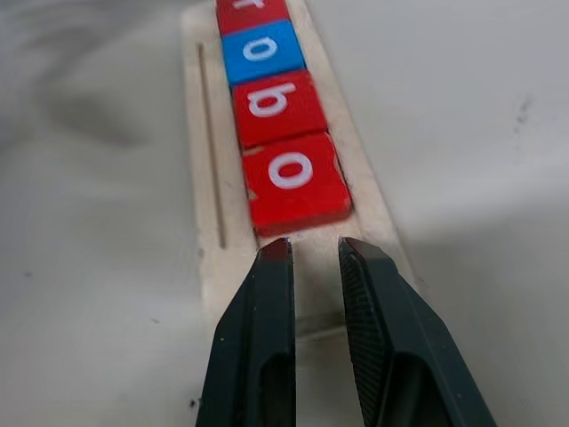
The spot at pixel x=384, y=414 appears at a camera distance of 6.7 cm.
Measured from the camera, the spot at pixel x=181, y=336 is 10.5 cm away.
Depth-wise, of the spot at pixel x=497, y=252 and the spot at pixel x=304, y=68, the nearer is the spot at pixel x=497, y=252.
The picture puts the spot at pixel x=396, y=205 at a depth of 11.2 cm.
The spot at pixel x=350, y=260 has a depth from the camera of 8.6 cm.
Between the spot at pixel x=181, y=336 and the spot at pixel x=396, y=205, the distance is 7.8 cm.
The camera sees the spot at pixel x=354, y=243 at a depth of 9.3 cm.
